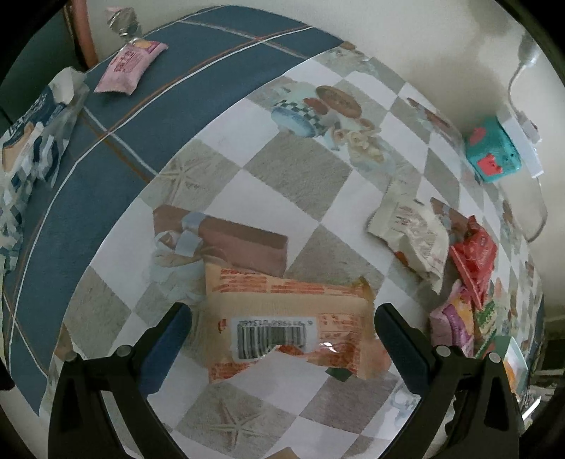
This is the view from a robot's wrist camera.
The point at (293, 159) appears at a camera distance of 6.1 inches.
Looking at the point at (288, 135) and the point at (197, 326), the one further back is the point at (288, 135).
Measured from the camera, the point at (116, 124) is 5.1 inches away.
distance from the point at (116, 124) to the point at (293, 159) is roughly 6.5 inches
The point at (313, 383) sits 4.8 inches from the camera.
